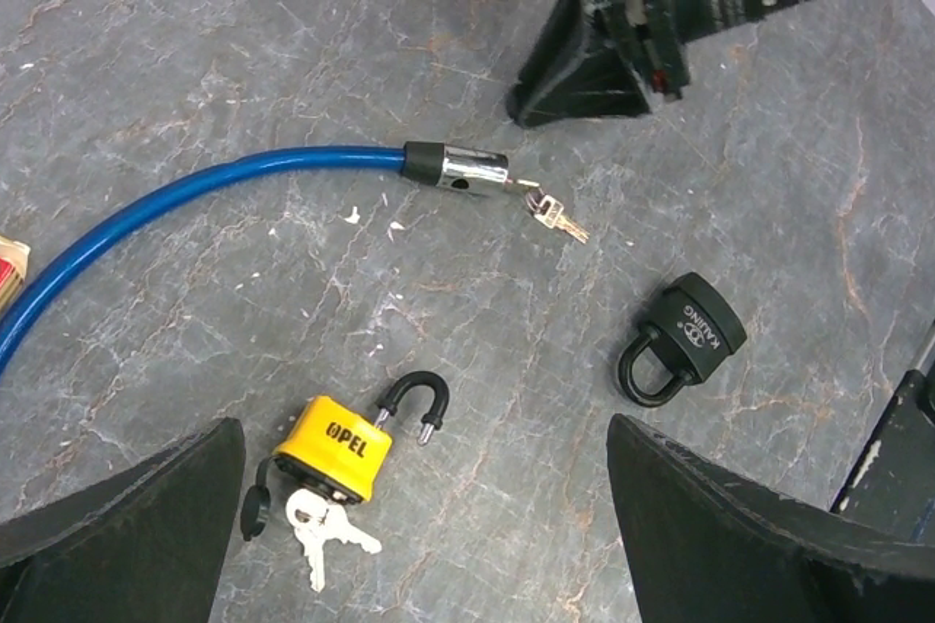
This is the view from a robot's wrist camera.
**Which way should I slide the crop box to centre the black padlock at pixel (692, 334), right or left?**
right

**If the black padlock at pixel (692, 334) were nudged slightly to the right from the camera's view, would the black padlock at pixel (692, 334) and the yellow OPEL padlock at pixel (332, 450) end up closer together or further apart?**
further apart

**From the camera's view, would pushing the yellow OPEL padlock at pixel (332, 450) on its right side make it slide toward the key at pixel (542, 204)?**
no

**With y measured downward from the top of the image, whose center has the higher y number, the key at pixel (542, 204) or the black padlock at pixel (692, 334)?**
the black padlock

